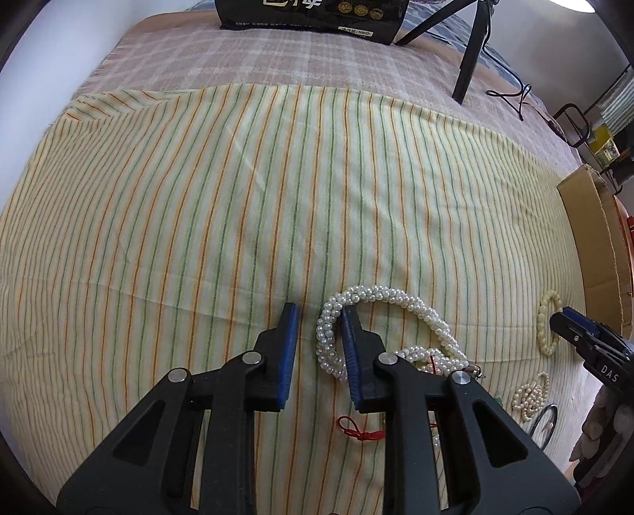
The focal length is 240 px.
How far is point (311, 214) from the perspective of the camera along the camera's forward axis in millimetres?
130

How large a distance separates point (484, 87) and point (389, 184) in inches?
12.69

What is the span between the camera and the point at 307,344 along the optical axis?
0.110m

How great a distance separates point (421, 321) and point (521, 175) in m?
0.212

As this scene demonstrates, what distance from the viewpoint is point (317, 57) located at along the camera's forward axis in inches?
7.35

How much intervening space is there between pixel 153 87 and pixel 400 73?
0.822 ft

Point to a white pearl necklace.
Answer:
[390, 301]

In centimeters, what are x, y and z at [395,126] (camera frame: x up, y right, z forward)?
(9.6, 6.0, 16.6)

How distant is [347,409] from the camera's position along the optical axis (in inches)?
4.04

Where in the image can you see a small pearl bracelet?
(531,392)

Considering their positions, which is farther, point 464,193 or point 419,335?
point 464,193

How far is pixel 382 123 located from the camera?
0.163 metres

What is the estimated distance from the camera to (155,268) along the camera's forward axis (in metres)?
0.106

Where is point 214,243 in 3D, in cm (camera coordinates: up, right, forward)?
(0.3, -5.2, 11.6)

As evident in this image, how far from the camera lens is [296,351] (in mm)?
108

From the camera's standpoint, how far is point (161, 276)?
10.6 cm

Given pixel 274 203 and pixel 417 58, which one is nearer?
pixel 274 203

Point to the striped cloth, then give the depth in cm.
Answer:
(237,198), 12.6 cm

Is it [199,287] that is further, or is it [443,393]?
[199,287]

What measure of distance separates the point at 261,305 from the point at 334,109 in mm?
144
